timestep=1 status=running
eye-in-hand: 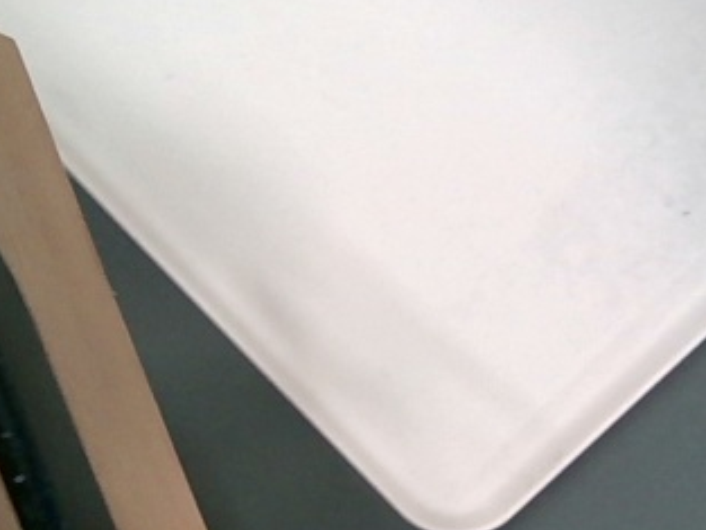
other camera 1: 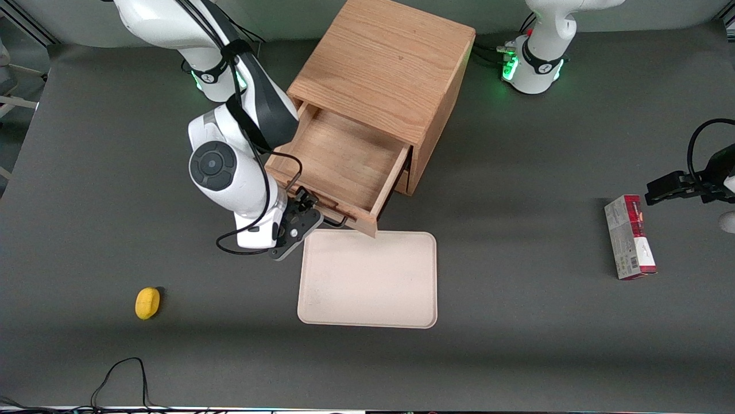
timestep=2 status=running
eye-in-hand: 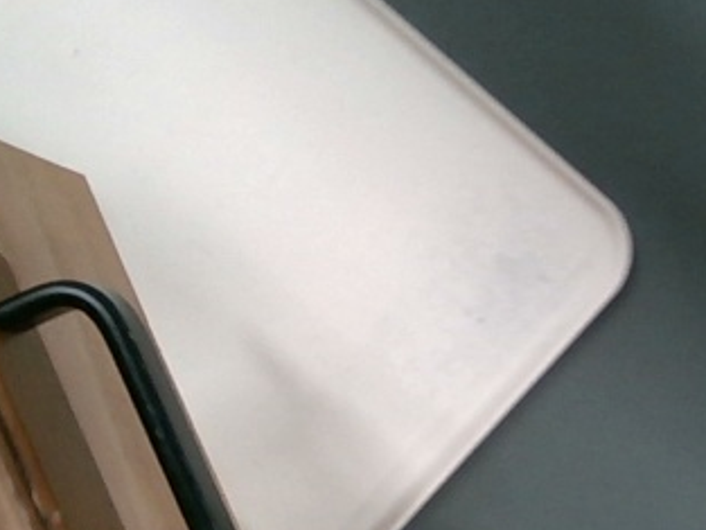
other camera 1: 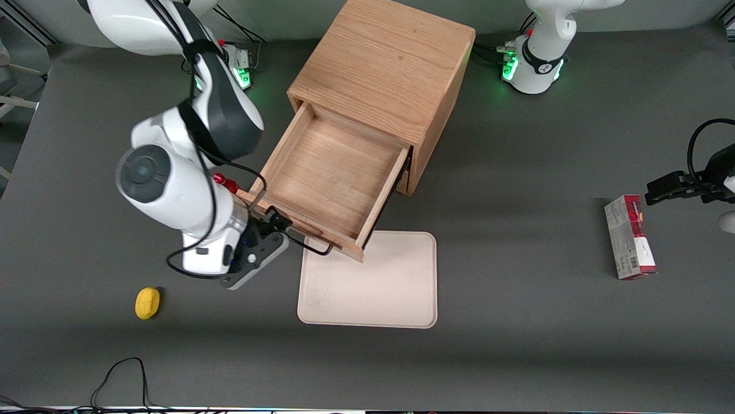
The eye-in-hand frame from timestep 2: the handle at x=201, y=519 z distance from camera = 19 cm
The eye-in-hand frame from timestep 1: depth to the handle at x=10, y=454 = 12 cm
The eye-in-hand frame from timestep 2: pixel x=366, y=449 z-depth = 48 cm
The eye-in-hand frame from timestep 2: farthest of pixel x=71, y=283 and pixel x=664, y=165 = Pixel x=664, y=165
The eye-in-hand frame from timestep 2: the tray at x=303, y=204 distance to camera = 49 cm
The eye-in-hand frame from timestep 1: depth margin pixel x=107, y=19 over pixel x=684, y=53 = 5 cm
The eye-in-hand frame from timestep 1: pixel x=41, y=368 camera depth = 13 cm
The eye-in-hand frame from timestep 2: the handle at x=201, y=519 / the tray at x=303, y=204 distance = 31 cm
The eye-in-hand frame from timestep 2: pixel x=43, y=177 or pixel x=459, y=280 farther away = Pixel x=459, y=280
